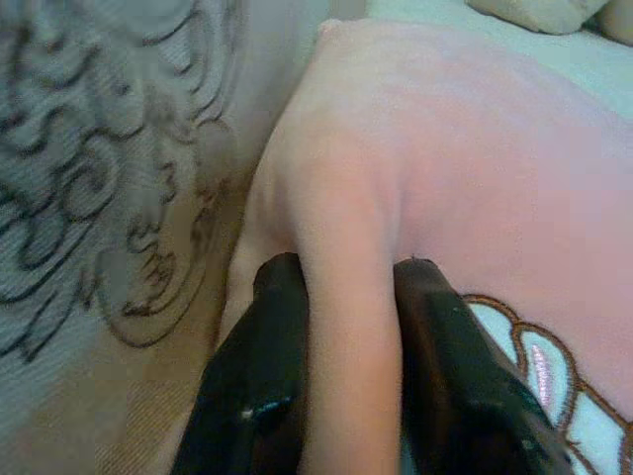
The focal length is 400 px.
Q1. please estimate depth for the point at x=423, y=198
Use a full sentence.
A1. The distance from the camera to the point at x=423, y=198 is 0.102 m.

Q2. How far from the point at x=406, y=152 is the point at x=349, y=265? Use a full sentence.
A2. distance from the point at x=349, y=265 to the point at x=406, y=152 is roughly 0.040 m

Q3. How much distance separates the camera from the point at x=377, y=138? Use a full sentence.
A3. The distance between the camera and the point at x=377, y=138 comes out to 0.098 m.

